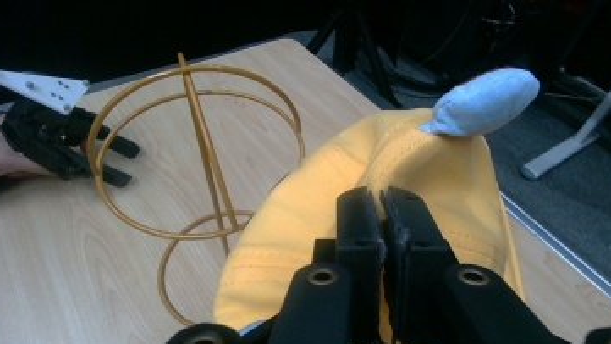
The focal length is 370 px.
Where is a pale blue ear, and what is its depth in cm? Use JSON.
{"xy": [484, 102], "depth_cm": 10.7}
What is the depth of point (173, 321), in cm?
38.6
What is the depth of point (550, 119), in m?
1.68
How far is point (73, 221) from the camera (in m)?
0.45
